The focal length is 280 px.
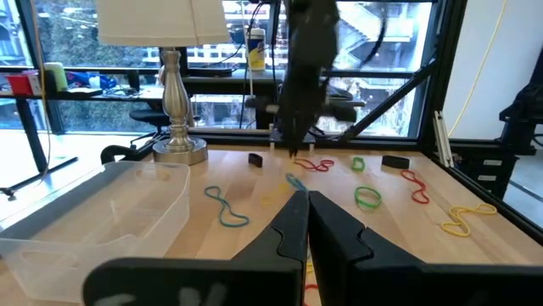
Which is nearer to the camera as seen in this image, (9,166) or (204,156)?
(204,156)

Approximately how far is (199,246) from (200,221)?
0.058 meters

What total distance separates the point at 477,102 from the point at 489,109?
14.3 cm

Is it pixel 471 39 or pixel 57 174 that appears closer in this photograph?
pixel 471 39

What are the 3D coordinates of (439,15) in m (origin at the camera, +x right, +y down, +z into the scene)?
(0.399, -0.337, 0.654)

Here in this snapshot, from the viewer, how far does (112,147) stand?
639 mm

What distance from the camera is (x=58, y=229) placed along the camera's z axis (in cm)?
39.3

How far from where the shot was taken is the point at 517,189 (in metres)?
2.538

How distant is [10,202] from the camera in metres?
2.236

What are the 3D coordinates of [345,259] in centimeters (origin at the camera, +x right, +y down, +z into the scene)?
(1.6, 2.3, 6.2)

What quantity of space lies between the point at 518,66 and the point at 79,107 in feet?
15.807

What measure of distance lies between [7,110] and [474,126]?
513.0 cm

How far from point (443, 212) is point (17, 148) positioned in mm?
4347

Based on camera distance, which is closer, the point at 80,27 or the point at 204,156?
the point at 204,156

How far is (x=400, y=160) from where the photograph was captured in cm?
63.2

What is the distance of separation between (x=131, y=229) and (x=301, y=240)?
39.8cm

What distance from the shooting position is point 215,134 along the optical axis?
2.664 feet

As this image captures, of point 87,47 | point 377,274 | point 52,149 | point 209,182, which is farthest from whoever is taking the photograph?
point 52,149

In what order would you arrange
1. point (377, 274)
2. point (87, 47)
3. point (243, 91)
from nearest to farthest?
point (377, 274) < point (243, 91) < point (87, 47)

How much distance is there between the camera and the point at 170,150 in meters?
0.627

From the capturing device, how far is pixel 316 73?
387mm

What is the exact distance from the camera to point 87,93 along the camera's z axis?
2.176 metres

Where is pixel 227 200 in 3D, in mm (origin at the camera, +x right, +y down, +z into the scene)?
(-81, 77, 482)
